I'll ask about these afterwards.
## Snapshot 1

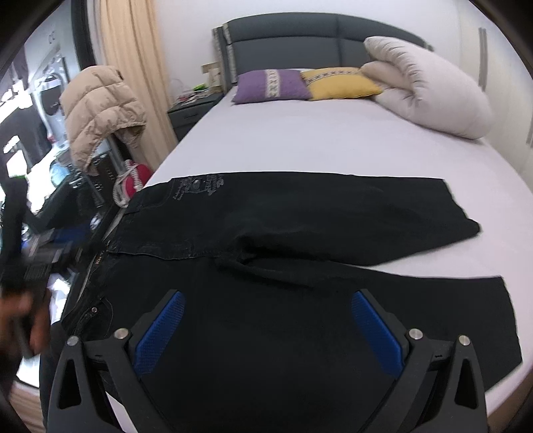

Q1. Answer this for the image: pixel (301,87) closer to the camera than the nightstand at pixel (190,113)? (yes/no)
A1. Yes

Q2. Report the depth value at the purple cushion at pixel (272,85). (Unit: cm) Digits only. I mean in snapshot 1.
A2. 108.7

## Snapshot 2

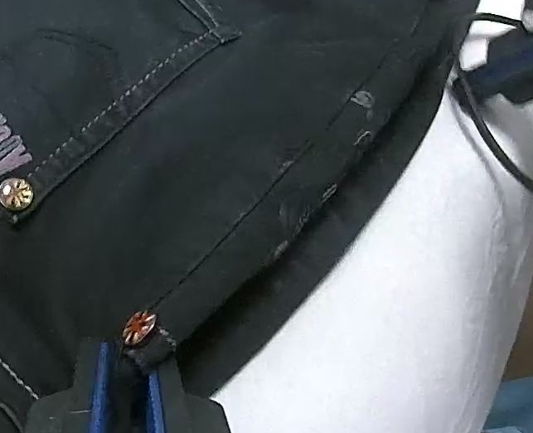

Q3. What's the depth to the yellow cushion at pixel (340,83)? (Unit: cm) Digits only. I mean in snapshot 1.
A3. 109.7

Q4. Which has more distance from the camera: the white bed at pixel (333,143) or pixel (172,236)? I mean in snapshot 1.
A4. white bed at pixel (333,143)

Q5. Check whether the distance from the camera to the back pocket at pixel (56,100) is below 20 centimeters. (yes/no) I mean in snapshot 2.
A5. Yes

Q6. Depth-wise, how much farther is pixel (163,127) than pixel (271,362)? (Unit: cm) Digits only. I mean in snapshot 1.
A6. 164.3

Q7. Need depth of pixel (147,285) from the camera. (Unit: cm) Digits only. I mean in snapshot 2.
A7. 13.2

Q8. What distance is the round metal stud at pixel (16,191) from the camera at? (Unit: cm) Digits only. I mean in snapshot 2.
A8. 12.7

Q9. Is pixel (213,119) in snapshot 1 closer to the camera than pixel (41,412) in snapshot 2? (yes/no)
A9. No

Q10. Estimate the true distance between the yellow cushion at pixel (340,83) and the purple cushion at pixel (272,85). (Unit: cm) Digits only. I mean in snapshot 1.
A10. 49.1

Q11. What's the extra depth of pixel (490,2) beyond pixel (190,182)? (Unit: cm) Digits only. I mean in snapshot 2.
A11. 14.1

